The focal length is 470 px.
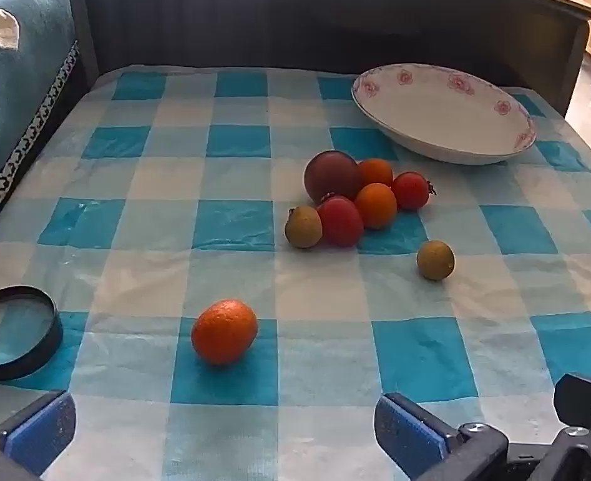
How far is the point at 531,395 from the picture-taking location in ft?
0.77

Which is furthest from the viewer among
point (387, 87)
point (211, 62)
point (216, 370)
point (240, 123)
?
point (211, 62)

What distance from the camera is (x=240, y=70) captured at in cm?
51.1

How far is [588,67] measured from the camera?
160.1 cm

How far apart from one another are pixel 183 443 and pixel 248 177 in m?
0.22

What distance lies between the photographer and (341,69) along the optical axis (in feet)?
1.73

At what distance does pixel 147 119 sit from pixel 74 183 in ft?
0.37

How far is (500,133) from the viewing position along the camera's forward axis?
0.43m

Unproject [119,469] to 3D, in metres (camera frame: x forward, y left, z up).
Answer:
(0.189, 0.081, -0.108)

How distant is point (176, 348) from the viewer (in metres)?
0.24

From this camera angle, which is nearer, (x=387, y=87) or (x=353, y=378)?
(x=353, y=378)

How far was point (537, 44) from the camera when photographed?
503 mm

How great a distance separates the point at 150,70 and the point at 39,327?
35.9cm

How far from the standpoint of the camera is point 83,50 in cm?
47.0

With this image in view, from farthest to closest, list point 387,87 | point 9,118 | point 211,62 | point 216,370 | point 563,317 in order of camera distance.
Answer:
point 211,62 → point 387,87 → point 9,118 → point 563,317 → point 216,370

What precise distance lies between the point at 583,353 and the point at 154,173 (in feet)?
1.14

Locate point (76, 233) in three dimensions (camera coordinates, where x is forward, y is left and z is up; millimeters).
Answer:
(304, 154, 7)

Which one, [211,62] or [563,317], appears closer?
[563,317]

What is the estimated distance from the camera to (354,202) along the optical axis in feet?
1.07

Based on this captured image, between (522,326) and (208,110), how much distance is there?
342 millimetres

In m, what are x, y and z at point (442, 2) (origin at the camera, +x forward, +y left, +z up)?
(0.467, -0.176, 0.273)

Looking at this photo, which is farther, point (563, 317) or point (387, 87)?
point (387, 87)

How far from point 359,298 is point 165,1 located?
1.259 feet
